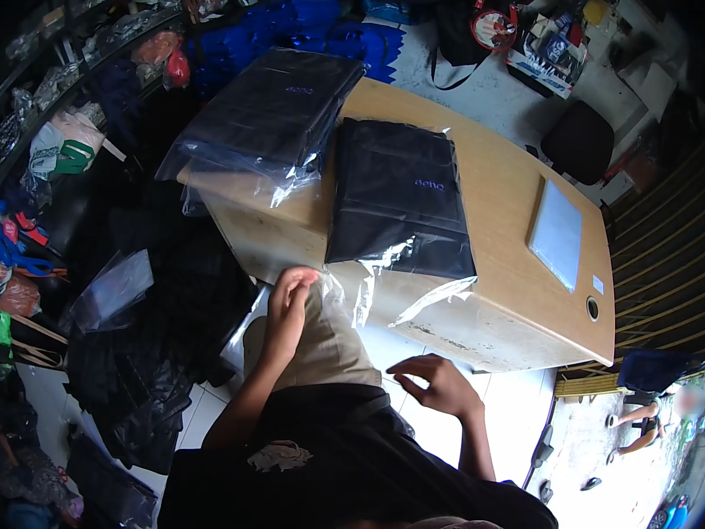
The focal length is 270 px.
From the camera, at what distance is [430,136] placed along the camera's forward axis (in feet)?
1.779

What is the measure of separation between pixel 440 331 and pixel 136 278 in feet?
3.727

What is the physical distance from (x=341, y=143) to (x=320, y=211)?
166mm

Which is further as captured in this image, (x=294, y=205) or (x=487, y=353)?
(x=487, y=353)

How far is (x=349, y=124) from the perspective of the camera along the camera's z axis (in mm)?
542

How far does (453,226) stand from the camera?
0.467 m

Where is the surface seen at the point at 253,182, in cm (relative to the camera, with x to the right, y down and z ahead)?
(-18.0, -15.0, 45.8)

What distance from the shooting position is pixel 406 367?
369 millimetres

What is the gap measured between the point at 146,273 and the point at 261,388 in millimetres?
846

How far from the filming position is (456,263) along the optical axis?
44.1cm

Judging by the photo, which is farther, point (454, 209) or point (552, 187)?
point (552, 187)

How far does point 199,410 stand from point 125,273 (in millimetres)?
677

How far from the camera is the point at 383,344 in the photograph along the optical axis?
3.865 feet

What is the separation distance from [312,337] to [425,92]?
1569mm

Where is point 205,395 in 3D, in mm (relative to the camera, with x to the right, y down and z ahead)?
(-651, 576, 973)

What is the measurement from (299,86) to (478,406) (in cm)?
68.1

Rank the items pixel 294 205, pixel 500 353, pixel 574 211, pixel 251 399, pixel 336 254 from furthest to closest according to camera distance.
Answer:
pixel 500 353 → pixel 574 211 → pixel 294 205 → pixel 336 254 → pixel 251 399

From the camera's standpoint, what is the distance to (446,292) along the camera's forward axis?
441 mm

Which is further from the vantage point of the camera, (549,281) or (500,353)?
(500,353)

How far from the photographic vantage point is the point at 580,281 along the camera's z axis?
518 millimetres

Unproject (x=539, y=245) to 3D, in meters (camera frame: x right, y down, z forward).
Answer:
(0.439, -0.049, 0.528)

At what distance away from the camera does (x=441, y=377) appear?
0.340 meters

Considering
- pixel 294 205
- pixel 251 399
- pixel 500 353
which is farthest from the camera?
pixel 500 353
